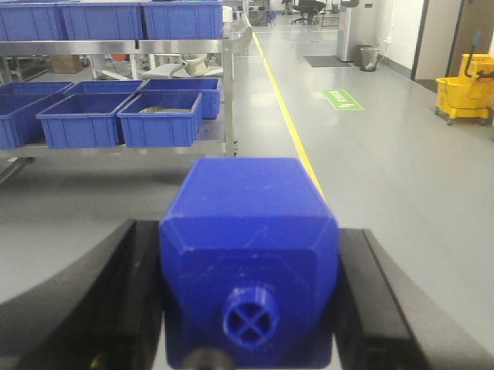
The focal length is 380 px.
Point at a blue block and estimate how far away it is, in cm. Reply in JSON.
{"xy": [248, 192], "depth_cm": 10.1}
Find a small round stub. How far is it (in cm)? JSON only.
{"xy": [249, 321], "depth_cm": 8.4}
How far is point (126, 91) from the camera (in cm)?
189.7
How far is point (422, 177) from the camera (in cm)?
237.6
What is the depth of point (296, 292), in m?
0.086
